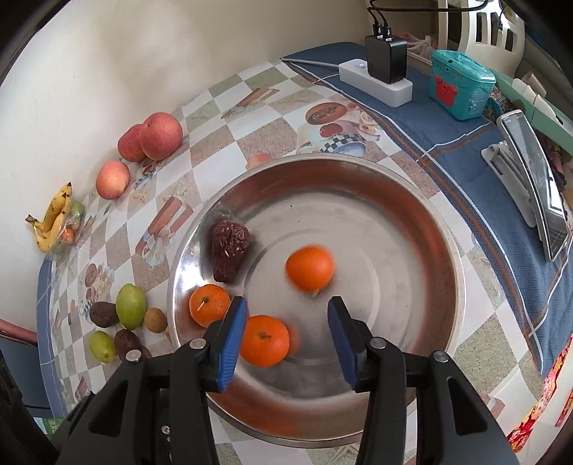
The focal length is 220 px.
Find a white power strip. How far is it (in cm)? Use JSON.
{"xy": [396, 94], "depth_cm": 20.3}
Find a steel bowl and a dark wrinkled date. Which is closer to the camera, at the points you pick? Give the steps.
Steel bowl: pixel (398, 277), depth ≈ 15.4 cm
Dark wrinkled date: pixel (229, 236), depth ≈ 17.6 cm
Comparison: 15.4 < 17.6
Answer: steel bowl
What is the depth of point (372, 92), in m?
0.230
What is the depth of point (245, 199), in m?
0.197
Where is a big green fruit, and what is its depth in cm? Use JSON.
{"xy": [130, 302], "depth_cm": 18.3}
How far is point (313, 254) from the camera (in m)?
0.159
